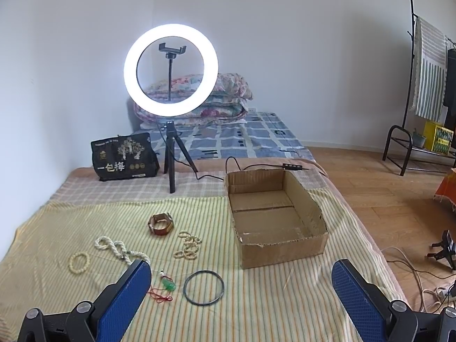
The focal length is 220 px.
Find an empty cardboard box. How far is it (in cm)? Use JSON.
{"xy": [277, 218], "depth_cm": 47.9}
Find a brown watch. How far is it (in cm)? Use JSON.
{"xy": [161, 225], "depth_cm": 46.6}
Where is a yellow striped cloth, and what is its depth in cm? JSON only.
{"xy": [246, 333], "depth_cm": 26.5}
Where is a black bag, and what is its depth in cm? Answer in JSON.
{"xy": [123, 162], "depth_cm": 62.7}
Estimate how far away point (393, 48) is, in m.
1.270
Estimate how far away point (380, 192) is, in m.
1.212
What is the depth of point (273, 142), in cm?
101.5
